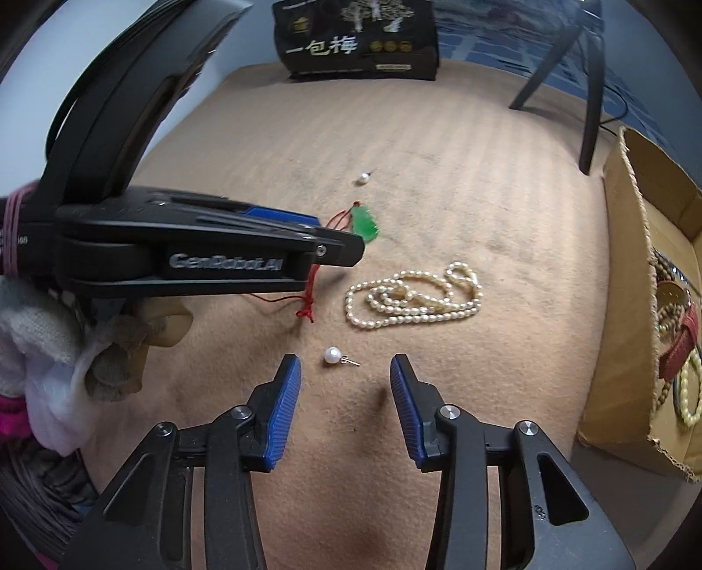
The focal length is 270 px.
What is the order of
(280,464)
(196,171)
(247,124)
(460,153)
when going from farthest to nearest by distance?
(247,124) > (196,171) > (460,153) > (280,464)

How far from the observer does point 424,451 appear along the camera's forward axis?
2.52 inches

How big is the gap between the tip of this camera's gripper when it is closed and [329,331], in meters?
0.027

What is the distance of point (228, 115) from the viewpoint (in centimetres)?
32.8

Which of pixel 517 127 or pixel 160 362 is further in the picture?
pixel 517 127

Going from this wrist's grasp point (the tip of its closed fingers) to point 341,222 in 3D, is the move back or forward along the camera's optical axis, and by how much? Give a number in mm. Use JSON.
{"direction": "forward", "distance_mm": 54}

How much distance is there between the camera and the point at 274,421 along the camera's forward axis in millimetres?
74

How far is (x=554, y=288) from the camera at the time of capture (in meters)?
0.129

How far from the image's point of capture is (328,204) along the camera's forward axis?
0.636ft

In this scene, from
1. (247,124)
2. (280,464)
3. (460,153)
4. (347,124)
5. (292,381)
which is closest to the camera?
(292,381)

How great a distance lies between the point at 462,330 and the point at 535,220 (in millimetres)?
103

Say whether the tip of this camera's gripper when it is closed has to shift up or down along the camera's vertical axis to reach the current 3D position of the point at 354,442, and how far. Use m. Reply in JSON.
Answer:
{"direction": "down", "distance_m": 0.040}

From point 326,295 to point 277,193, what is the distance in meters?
0.110

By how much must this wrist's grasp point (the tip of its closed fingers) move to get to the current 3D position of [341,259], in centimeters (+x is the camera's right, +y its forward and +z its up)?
(-0.3, 1.1, 5.3)

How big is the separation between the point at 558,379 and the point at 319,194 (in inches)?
8.12

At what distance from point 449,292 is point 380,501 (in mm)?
119

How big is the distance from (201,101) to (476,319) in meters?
0.640

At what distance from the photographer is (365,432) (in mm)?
123

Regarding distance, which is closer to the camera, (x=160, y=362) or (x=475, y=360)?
(x=475, y=360)

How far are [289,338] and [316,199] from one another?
109 millimetres

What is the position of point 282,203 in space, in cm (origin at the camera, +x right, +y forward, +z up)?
(-5.0, 20.5, 7.1)

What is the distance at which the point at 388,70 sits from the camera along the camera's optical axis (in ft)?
0.898

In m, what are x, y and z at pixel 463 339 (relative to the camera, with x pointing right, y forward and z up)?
(0.063, 0.132, -0.025)

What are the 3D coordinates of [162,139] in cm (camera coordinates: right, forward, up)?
(-35.9, 37.8, 29.9)

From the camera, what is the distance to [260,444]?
64mm

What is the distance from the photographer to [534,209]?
0.510 ft

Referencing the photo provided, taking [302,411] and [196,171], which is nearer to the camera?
[302,411]
